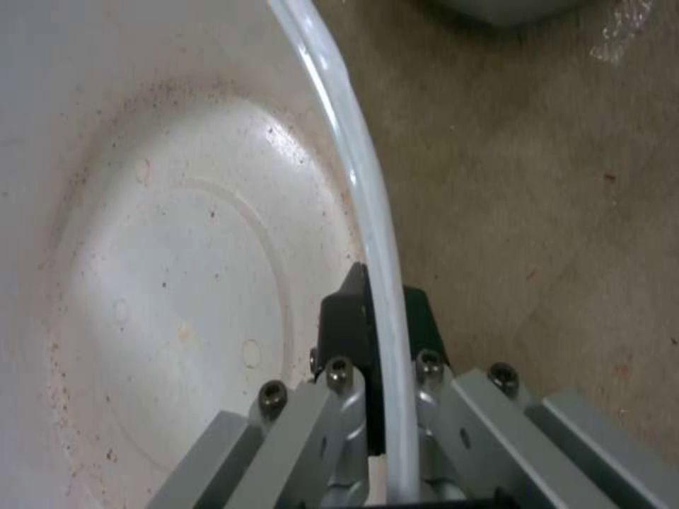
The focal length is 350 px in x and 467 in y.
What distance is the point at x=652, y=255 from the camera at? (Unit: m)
About 0.552 meters.
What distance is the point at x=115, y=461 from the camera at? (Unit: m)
About 0.191 meters.
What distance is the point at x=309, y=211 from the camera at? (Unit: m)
About 0.183 meters.
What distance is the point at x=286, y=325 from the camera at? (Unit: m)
About 0.187 meters.
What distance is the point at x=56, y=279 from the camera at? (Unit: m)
About 0.196 meters.
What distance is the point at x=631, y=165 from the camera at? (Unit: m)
About 0.543 meters.
